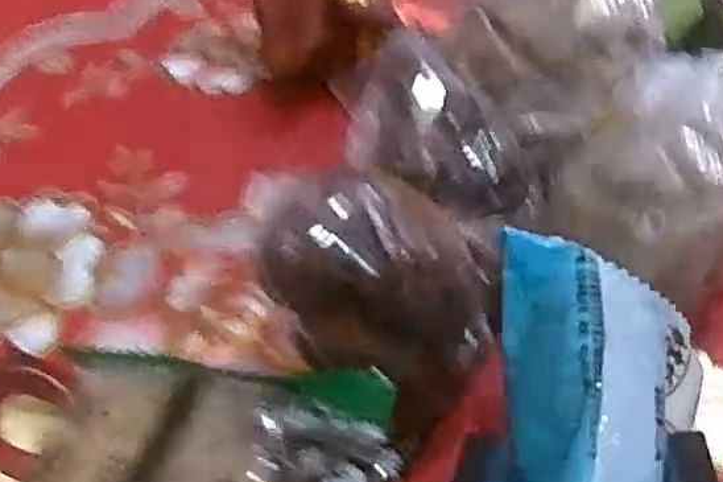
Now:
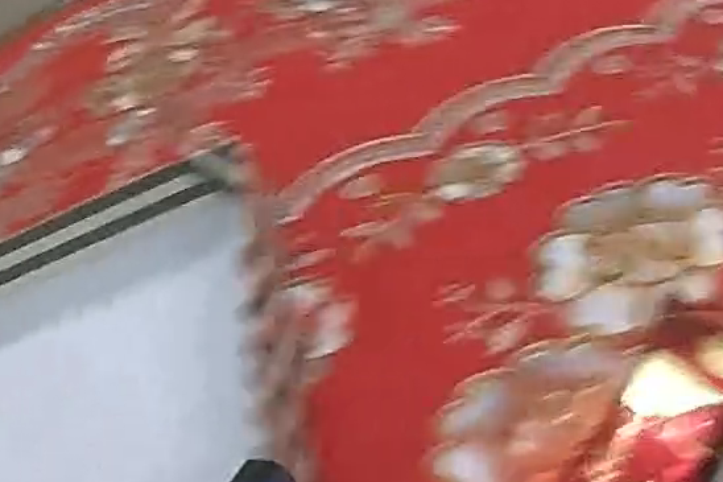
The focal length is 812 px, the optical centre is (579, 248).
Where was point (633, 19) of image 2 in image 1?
[98, 9]
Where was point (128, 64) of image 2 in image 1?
out of view
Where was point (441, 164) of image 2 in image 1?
out of view
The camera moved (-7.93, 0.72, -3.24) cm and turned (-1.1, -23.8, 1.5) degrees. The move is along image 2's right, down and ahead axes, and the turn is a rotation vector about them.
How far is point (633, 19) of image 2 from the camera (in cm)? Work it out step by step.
Same point in image 1: (98, 9)
Lens distortion: too large to triangulate
Depth ≈ 31.1 cm
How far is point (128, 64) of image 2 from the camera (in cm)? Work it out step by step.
Same point in image 1: out of view, so can't triangulate
Depth ≈ 36.0 cm
